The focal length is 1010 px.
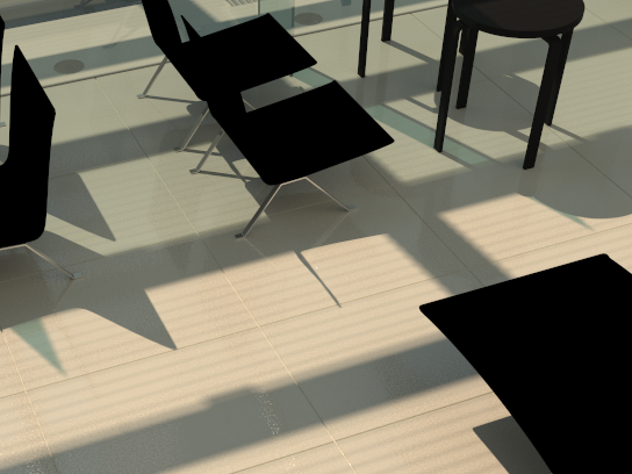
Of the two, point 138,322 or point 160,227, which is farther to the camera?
point 160,227

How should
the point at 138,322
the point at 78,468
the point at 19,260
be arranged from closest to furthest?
the point at 78,468
the point at 138,322
the point at 19,260

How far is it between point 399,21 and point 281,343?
3.44 metres

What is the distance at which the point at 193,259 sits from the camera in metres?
5.25

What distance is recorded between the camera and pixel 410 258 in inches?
209

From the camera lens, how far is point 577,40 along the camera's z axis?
7.35 m

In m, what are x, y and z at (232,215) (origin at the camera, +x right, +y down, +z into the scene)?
(-0.45, -0.11, 5.58)

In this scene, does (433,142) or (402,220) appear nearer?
(402,220)

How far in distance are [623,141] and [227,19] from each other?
259 cm

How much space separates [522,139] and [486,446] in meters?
2.52

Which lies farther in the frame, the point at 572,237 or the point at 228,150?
the point at 228,150

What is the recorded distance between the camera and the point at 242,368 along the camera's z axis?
459cm

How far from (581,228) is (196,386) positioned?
7.54 ft

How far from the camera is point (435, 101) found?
663cm

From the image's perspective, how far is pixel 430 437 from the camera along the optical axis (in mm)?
4271

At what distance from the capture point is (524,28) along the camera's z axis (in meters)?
5.61

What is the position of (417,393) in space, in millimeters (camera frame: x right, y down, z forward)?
(453, 679, 4492)

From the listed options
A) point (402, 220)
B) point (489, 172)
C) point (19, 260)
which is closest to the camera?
point (19, 260)

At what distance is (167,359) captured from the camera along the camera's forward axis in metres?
4.62

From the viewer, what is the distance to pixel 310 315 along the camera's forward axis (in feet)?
16.1

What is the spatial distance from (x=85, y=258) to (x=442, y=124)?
216cm

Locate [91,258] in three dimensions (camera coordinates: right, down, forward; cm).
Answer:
(-115, 10, 523)

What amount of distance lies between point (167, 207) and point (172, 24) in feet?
3.11
